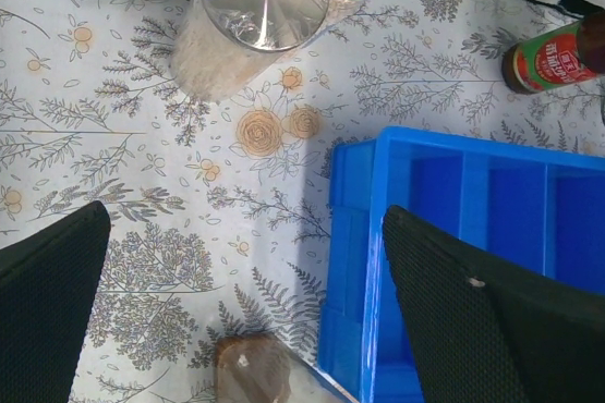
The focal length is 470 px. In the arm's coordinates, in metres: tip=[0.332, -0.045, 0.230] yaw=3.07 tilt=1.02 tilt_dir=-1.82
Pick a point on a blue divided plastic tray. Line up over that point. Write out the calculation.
Blue divided plastic tray: at (596, 220)
Going straight down, the gripper lands at: (170, 210)
Offset right in the picture ≈ 0.380 m
Offset up in the picture ≈ -0.007 m
Picture right, in the arm's axes = (cos(yaw), sin(yaw)) = (cos(3.07), sin(3.07)) = (-0.997, 0.072)
Picture up, in the arm's axes = (-sin(yaw), cos(yaw)) = (-0.072, -0.997)
Move = offset right × picture right + offset up × picture up = 0.380 × (-0.997, 0.072) + (-0.007) × (-0.072, -0.997) = (-0.378, 0.034) m
New position = tip + move = (0.332, -0.045) + (-0.378, 0.034) = (-0.046, -0.011) m
Distance to move = √((-0.378)² + 0.034²) = 0.380 m
Already lined up (within 0.02 m)? 0.380 ≥ 0.02, so no
